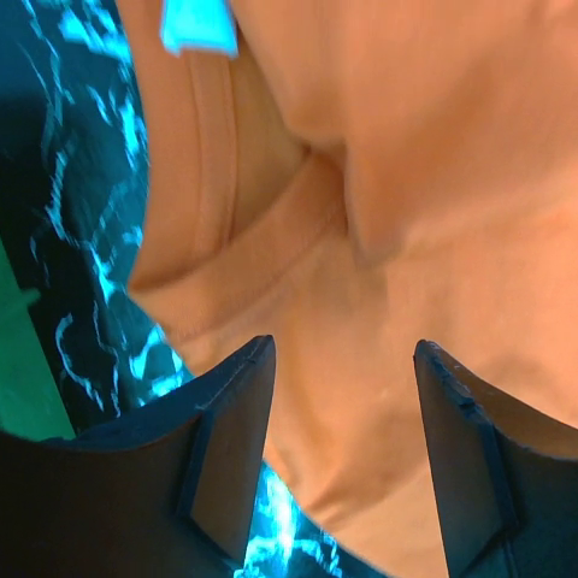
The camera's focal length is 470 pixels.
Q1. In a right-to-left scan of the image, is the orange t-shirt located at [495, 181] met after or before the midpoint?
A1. before

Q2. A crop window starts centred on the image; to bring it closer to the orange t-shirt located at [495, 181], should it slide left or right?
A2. right

